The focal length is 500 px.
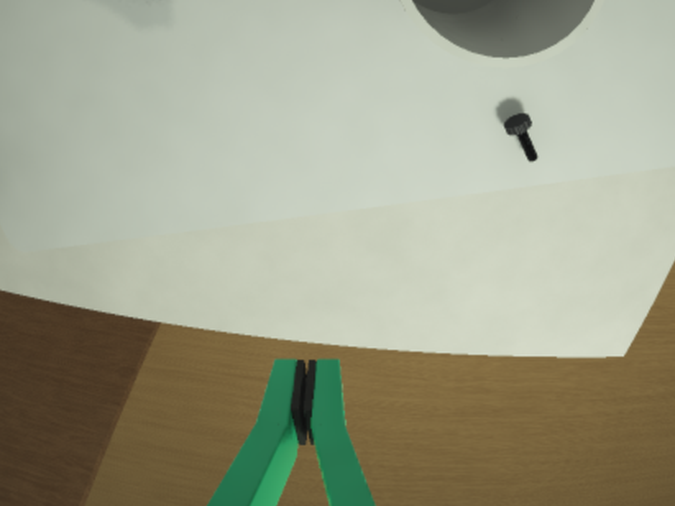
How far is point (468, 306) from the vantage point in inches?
12.36

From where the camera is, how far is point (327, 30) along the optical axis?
0.221m

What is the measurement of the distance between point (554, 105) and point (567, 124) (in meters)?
0.013

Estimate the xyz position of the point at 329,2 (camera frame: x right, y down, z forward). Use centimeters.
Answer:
(-0.5, -11.6, 21.3)

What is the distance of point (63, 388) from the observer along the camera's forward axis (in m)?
1.232

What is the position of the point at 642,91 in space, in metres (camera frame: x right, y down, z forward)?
(0.165, -0.084, 0.224)

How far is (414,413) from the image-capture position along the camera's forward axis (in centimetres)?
186.9

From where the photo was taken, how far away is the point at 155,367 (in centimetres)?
180.5

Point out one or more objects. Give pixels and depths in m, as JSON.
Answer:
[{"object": "bolt", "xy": [524, 138], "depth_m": 0.236}]

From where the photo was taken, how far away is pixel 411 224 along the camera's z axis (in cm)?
28.1

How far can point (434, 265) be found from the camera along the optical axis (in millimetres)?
296

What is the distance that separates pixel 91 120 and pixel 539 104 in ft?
0.806

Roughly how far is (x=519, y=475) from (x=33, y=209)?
7.991ft

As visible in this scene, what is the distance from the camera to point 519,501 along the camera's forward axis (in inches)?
92.09
